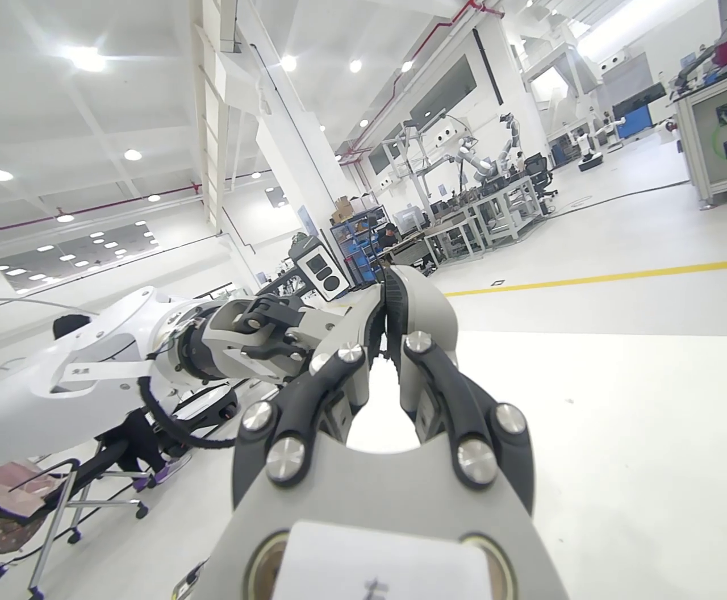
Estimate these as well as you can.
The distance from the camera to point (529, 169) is 456.1 cm.
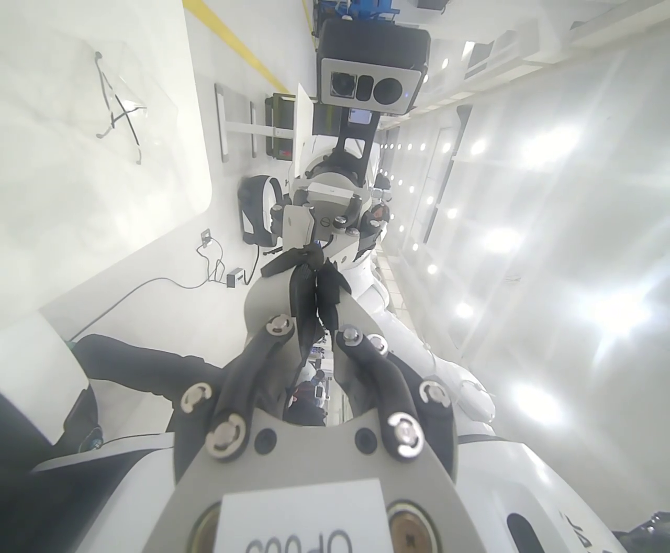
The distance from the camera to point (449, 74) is 529.9 cm.
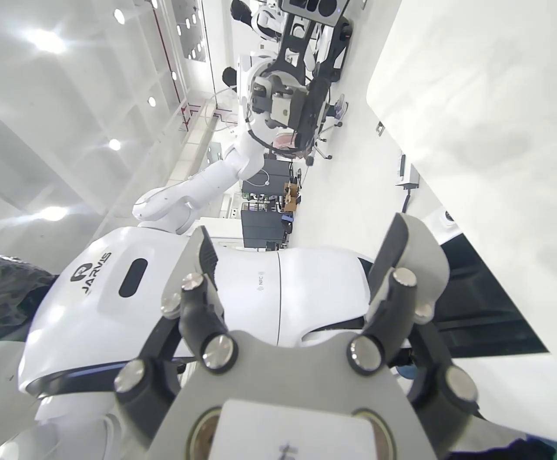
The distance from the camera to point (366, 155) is 183.6 cm.
